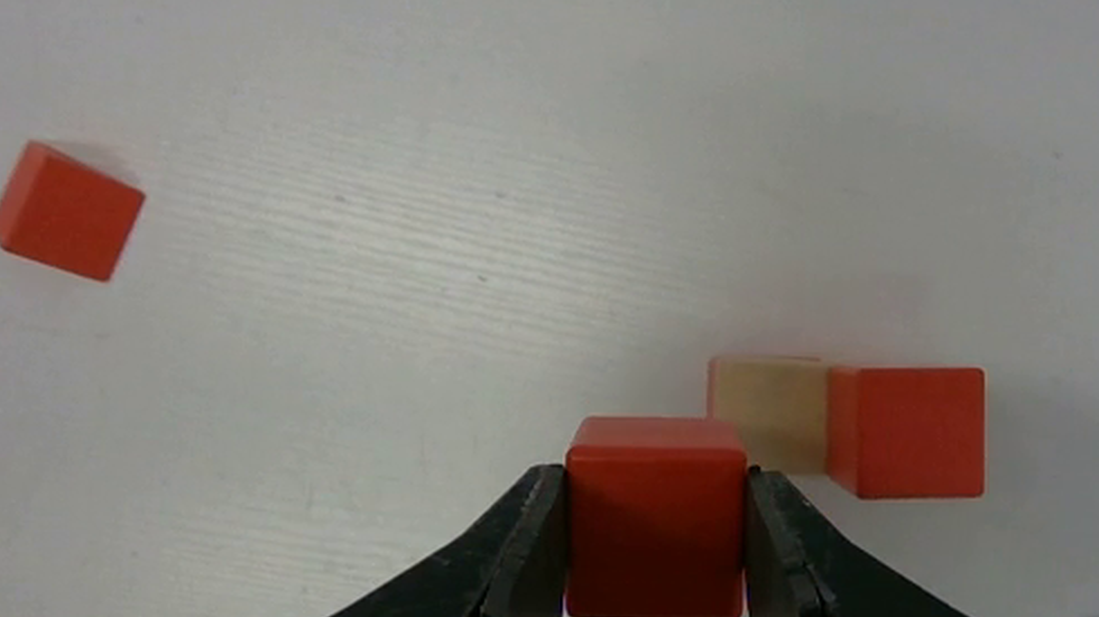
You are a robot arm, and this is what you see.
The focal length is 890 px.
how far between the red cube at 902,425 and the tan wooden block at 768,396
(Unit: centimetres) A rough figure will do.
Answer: approximately 4 centimetres
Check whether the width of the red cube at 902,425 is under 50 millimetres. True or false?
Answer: true
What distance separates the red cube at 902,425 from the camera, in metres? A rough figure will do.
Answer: approximately 0.20 metres
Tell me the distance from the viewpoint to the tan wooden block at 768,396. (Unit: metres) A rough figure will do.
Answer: approximately 0.22 metres
